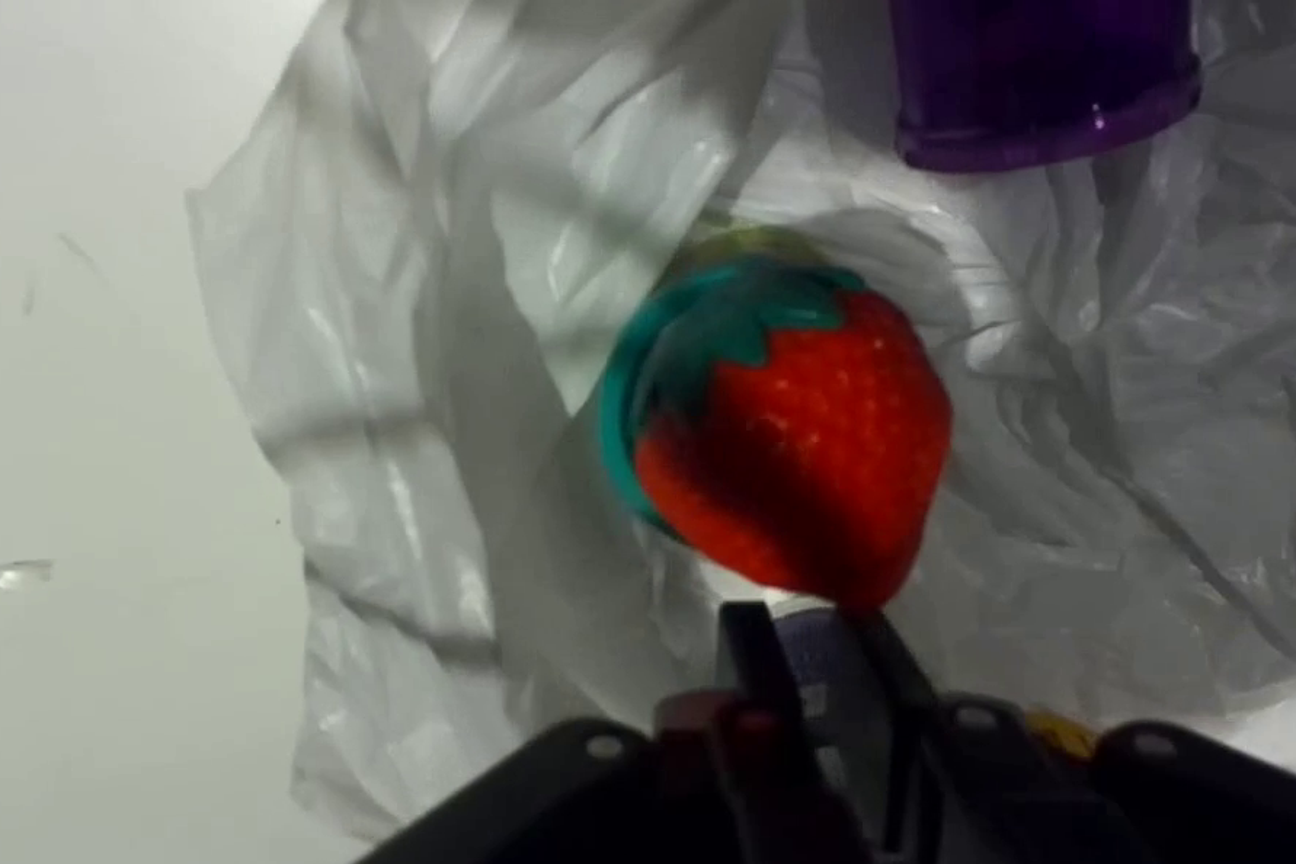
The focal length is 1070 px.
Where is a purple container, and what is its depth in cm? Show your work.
Position in the image: (1043, 79)
Edges: (896, 87), (1200, 87)
Span in the image = 1200 - 896 = 304 px
Real span: about 4.5 cm
Distance = focal length * real span / span in the image = 1070 * 4.5 / 304 = 15.8 cm
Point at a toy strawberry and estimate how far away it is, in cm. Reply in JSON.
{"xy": [818, 438], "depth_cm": 13.8}
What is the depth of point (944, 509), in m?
0.224
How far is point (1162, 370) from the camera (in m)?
0.200
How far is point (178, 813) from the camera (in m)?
0.297
